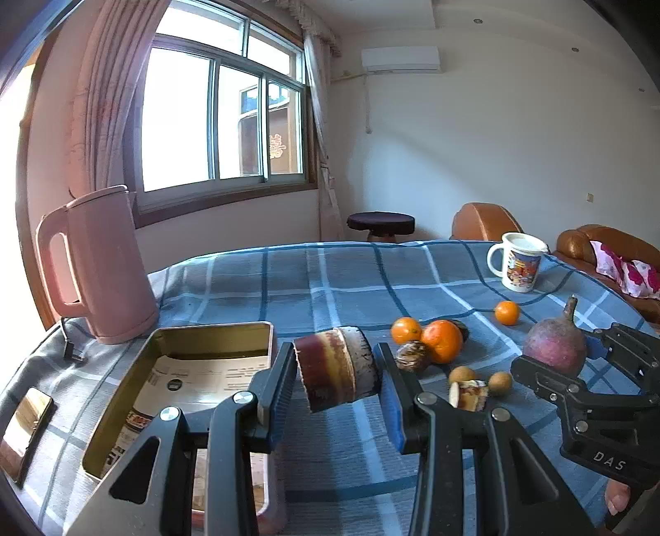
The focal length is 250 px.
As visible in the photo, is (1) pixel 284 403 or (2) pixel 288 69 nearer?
(1) pixel 284 403

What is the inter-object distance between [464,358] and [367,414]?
5.45 inches

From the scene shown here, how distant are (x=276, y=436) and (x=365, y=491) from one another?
0.387ft

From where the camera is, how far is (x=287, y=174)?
203.8 centimetres

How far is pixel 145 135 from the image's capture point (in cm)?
83.2

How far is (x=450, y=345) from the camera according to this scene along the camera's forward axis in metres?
0.239

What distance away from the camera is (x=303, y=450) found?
167 millimetres

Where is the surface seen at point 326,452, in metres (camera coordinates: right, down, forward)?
(-0.004, 0.130, 0.165)

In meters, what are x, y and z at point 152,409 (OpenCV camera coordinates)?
(-0.178, 0.124, 0.181)

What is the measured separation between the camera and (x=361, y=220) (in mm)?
2160

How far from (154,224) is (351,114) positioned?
225.9cm

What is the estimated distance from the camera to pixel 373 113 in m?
2.172

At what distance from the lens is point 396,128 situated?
2.169m

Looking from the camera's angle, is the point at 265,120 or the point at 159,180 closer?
the point at 159,180

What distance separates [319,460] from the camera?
15.9cm

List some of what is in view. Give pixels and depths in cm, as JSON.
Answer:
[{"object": "tin box", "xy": [182, 371], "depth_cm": 24.1}]

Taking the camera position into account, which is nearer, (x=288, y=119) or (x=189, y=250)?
(x=189, y=250)

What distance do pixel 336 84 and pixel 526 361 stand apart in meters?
3.011
